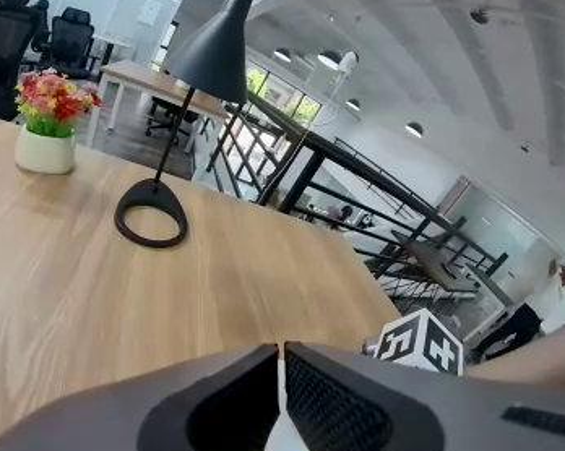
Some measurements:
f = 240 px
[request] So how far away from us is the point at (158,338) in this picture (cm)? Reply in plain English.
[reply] From where the picture was taken, the point at (158,338) is about 28.3 centimeters away.
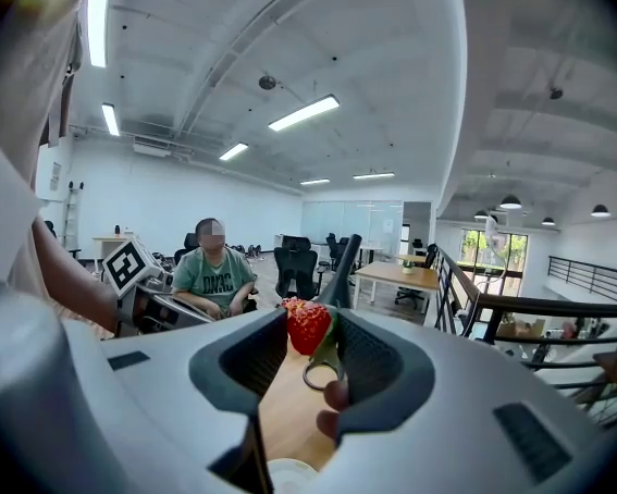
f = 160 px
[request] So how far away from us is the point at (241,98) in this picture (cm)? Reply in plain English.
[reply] From where the picture was taken, the point at (241,98) is about 229.0 centimeters away.
